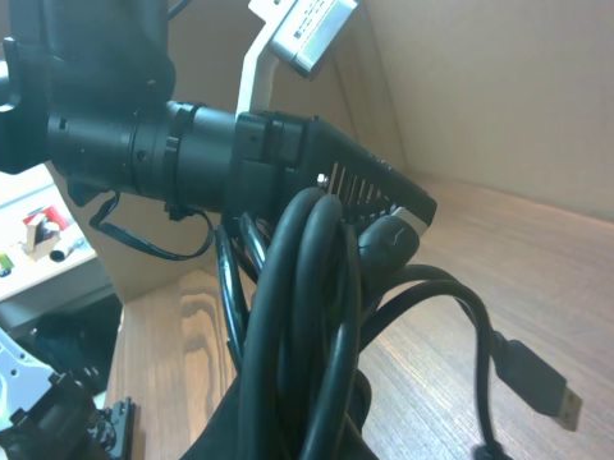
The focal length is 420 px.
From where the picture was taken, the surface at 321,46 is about 7.6in away.
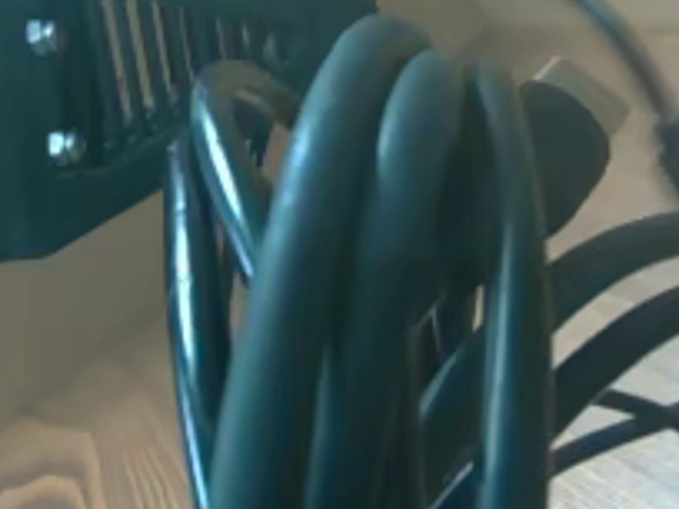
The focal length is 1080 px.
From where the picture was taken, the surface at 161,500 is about 29.1in away.
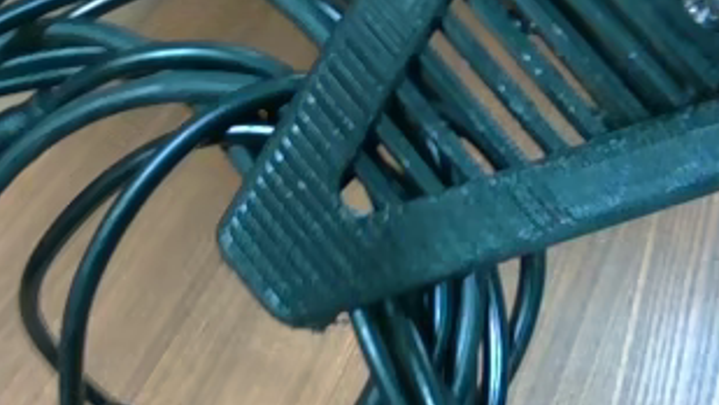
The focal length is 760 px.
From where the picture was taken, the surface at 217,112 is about 4.4in away.
